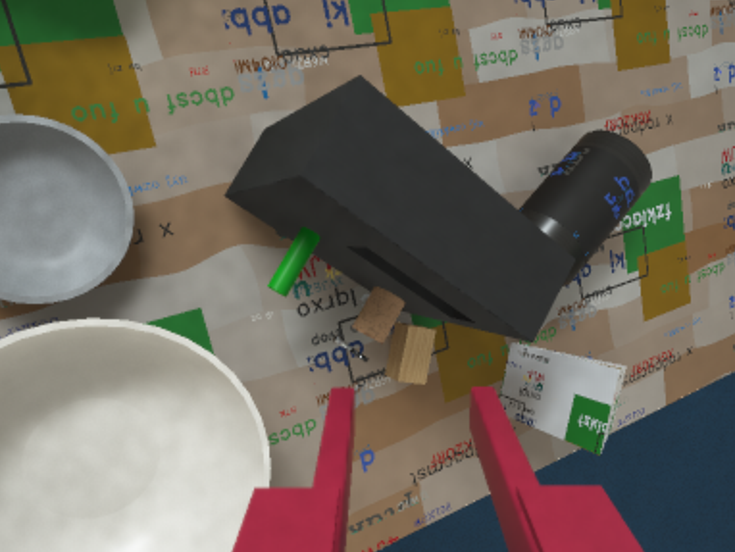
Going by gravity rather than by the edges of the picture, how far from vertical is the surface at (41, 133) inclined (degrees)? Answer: 34
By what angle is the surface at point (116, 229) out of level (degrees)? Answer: 55
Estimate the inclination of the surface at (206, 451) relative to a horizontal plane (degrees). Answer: 44
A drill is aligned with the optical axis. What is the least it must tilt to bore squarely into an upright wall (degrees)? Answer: 65
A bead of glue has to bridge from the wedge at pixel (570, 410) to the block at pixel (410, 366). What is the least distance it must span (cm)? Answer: 7.1
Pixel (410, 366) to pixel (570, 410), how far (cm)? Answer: 9.6
